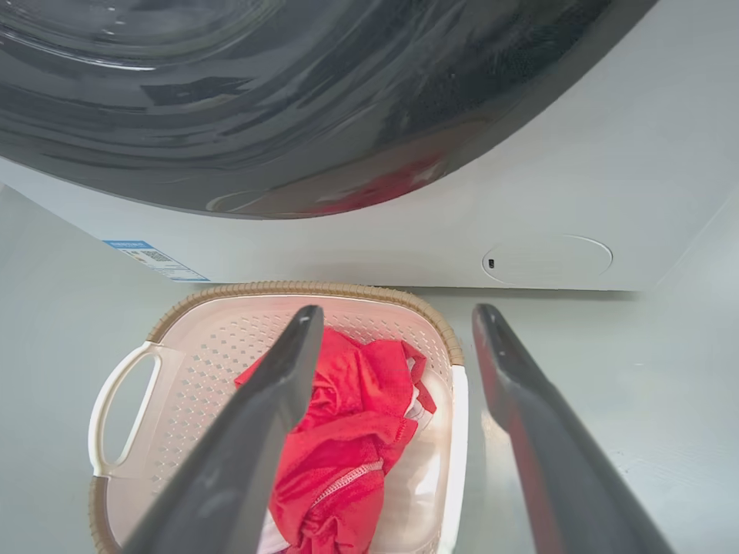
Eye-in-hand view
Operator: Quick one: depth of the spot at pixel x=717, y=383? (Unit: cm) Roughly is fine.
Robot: The depth is 31 centimetres.
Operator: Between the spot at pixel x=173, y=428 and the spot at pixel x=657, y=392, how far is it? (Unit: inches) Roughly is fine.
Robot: Estimated: 17 inches.
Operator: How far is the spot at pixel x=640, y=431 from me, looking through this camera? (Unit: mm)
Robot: About 313 millimetres from the camera.
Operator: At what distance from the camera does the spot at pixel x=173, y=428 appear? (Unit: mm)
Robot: 337 millimetres, roughly.
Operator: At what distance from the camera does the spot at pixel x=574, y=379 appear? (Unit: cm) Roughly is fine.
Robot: It's 35 centimetres away.
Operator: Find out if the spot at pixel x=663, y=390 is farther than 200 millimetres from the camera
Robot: Yep.
